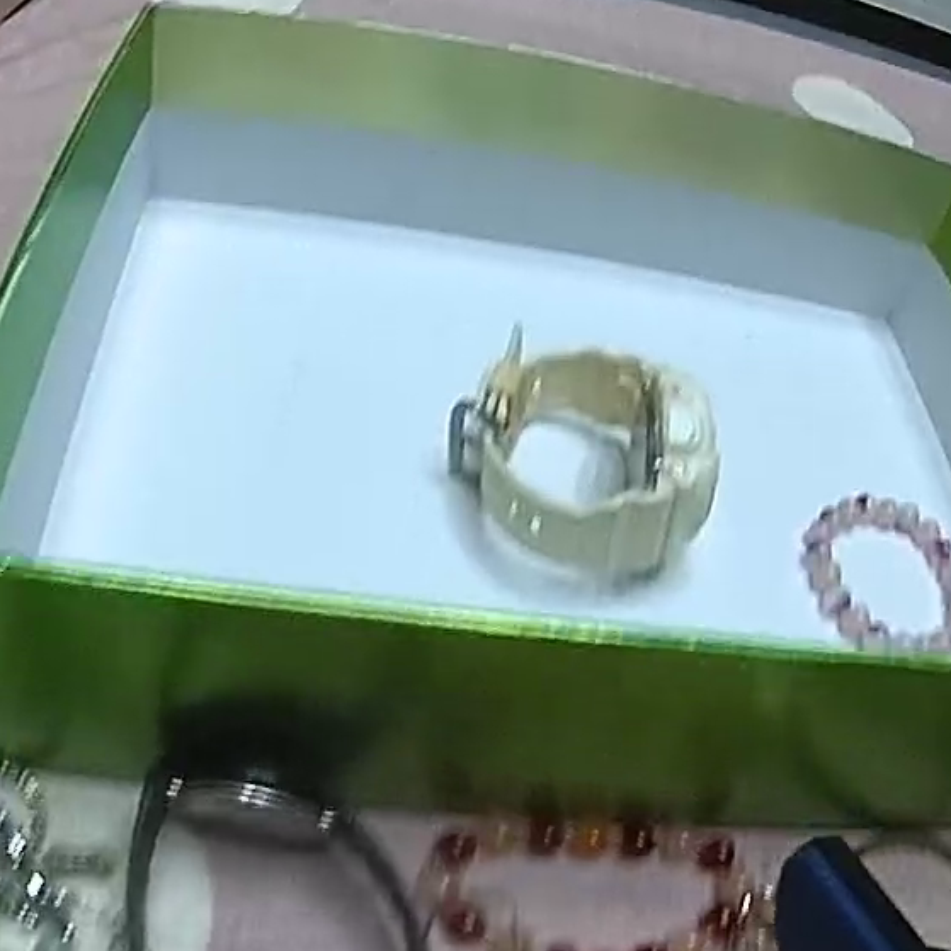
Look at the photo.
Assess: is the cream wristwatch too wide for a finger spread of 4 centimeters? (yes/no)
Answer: yes
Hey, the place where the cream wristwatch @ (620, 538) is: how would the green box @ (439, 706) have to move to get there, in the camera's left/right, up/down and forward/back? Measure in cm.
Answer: right 4.8 centimeters / up 2.9 centimeters / forward 6.4 centimeters
